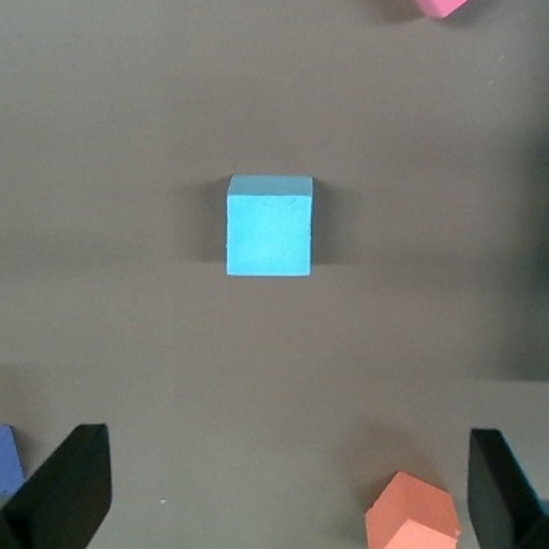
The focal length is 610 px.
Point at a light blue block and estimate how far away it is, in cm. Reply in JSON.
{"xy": [270, 209], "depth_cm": 42.4}
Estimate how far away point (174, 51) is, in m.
0.441
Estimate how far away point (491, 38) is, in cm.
44.9
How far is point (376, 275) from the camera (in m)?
0.505
